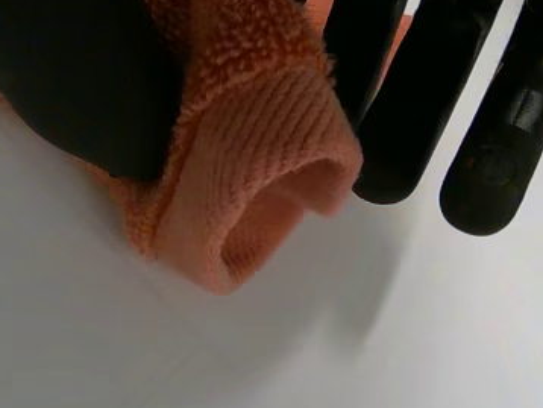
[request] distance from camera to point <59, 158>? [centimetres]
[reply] 12.6
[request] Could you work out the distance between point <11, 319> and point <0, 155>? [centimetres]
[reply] 3.2
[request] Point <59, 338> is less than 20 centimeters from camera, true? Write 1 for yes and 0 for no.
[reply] 1
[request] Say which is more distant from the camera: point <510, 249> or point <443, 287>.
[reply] point <510, 249>
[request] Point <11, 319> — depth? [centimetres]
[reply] 10.8
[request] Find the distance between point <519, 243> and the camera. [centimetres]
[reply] 22.6
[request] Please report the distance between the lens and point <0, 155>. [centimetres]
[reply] 11.9
